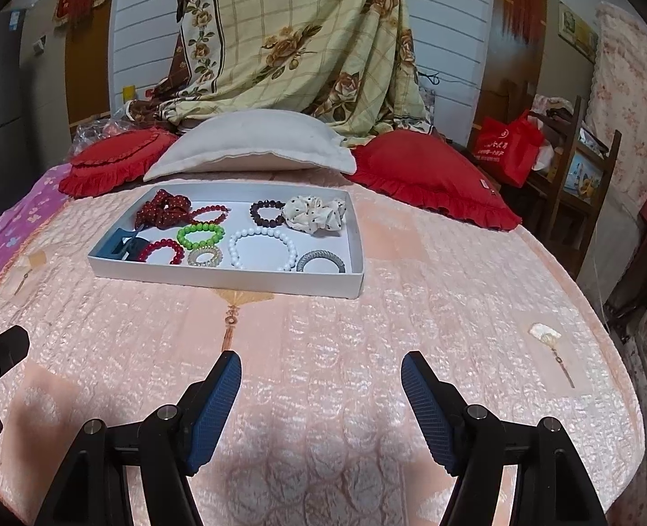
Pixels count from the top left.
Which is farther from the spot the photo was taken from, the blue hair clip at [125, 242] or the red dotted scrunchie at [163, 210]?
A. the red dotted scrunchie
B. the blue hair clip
A
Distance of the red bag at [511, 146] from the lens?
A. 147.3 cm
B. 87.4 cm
B
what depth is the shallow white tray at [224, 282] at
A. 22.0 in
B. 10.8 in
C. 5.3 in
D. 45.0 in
B
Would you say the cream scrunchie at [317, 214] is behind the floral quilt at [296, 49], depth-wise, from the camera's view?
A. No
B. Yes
A
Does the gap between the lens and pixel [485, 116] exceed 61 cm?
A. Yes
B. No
A
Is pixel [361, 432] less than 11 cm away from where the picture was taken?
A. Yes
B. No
B
